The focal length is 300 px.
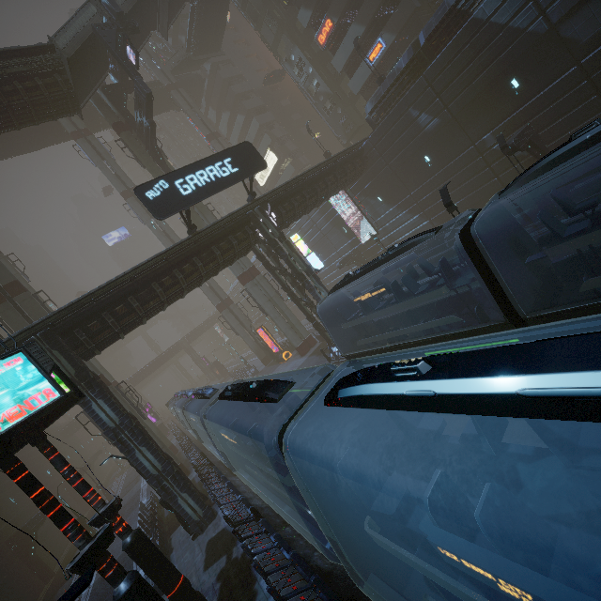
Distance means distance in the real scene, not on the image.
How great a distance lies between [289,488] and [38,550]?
34.4 metres

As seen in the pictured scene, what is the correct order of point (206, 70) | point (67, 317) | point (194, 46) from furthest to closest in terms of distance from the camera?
point (206, 70)
point (194, 46)
point (67, 317)

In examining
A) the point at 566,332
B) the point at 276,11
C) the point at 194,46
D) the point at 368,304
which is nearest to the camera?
the point at 566,332

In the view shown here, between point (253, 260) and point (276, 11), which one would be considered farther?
point (253, 260)

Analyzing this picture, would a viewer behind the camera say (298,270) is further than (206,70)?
No

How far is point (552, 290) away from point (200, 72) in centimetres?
5860

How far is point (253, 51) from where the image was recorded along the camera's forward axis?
5222 cm

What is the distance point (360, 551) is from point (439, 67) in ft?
84.9

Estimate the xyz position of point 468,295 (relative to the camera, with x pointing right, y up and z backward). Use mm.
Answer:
(6284, 194, -11266)

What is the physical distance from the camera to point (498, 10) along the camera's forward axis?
16.8 m

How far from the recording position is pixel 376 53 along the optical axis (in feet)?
98.7

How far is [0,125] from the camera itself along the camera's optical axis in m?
21.1

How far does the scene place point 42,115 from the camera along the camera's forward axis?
22500mm

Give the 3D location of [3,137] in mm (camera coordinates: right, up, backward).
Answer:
(-35174, 19282, -35562)

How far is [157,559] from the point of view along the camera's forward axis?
844cm

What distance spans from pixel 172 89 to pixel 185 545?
5353 centimetres

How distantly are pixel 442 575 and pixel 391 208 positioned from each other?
29178 mm

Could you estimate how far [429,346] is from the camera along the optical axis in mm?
10484

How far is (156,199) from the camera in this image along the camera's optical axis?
1493 centimetres

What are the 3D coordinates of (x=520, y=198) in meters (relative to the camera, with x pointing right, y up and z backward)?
(15.60, 7.22, -21.28)

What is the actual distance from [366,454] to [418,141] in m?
24.7

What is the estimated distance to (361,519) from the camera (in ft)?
16.8

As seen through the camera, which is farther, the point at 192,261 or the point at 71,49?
the point at 71,49
